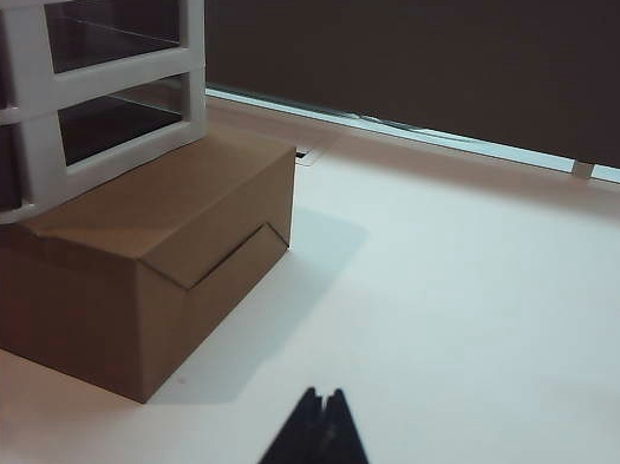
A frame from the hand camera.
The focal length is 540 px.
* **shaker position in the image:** no shaker visible
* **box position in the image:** 147,263
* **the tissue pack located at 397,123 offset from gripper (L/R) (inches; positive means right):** no tissue pack visible
